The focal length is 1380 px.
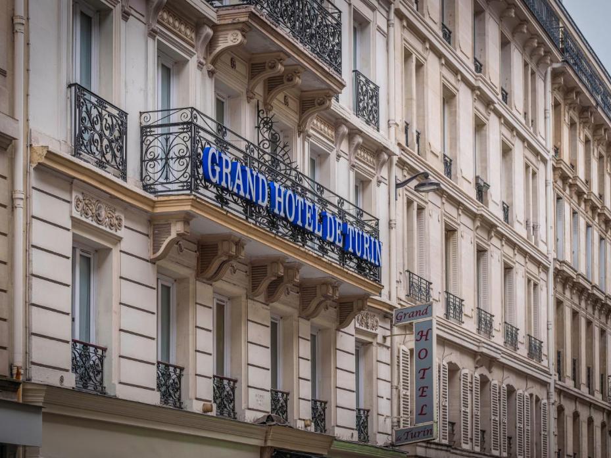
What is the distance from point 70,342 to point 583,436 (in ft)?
106

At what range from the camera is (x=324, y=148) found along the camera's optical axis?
26363 mm

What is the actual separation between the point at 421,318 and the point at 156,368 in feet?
33.4

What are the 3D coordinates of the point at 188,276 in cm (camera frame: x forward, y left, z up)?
(2035, 173, -71)

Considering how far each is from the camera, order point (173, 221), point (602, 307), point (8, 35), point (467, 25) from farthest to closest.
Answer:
point (602, 307) > point (467, 25) > point (173, 221) > point (8, 35)

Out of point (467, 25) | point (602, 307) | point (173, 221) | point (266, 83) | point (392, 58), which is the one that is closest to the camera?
point (173, 221)

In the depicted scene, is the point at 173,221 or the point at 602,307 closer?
the point at 173,221

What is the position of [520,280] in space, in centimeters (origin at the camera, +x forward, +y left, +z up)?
(3964, -618, -147)

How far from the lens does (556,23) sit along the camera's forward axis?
46411 millimetres

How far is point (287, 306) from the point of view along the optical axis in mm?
24123

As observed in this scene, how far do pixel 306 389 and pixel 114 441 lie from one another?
7.41 meters

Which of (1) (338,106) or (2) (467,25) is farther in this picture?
(2) (467,25)

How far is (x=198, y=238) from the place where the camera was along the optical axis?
20472 millimetres

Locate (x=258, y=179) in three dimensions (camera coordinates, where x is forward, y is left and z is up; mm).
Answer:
(20870, 707, 757)

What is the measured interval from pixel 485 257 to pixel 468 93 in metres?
4.36

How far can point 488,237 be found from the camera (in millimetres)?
36727

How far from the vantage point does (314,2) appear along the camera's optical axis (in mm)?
24252

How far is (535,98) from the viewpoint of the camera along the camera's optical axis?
143ft

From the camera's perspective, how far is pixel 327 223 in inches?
930

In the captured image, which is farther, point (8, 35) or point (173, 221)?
point (173, 221)

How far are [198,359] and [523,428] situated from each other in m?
19.9

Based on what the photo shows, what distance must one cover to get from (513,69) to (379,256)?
52.5 ft

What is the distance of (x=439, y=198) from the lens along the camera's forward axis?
3296 centimetres
